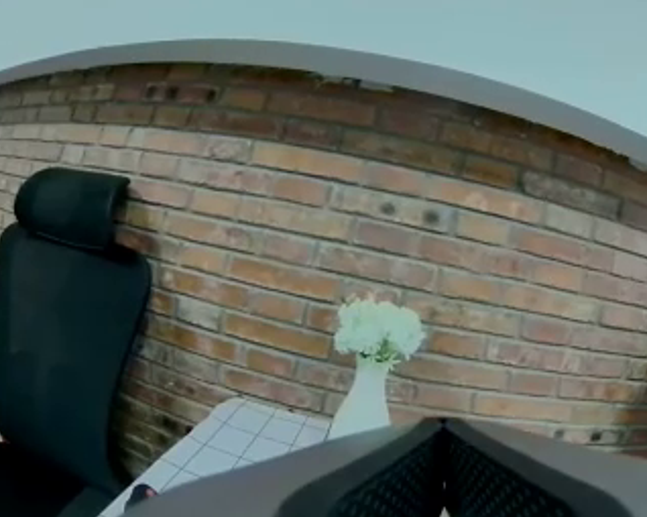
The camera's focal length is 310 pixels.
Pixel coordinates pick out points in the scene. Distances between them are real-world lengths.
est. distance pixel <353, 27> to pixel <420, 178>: 0.290 meters.
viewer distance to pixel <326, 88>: 0.602 meters.
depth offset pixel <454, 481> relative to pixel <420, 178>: -0.470 meters.
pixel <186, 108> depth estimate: 0.693 meters.
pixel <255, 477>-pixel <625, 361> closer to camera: Pixel <255, 477>.
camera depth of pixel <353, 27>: 0.449 meters.
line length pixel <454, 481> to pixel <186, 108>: 0.820 meters.
